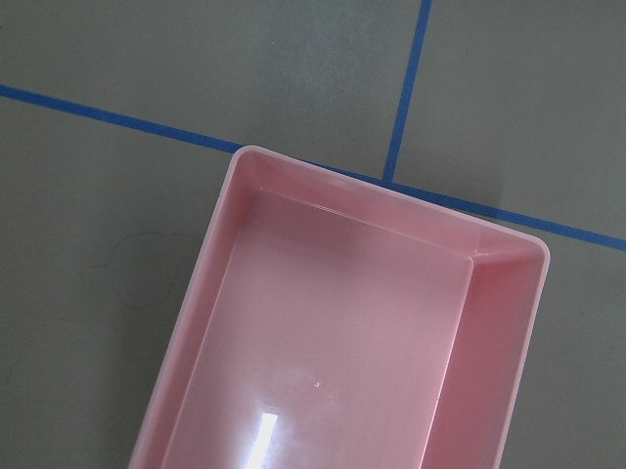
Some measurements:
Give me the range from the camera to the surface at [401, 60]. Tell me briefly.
About 450 mm from the camera.

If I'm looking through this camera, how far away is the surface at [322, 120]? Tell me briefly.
Estimated at 437 mm.

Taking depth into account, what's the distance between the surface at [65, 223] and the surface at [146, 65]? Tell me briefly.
Best guess: 164 mm.

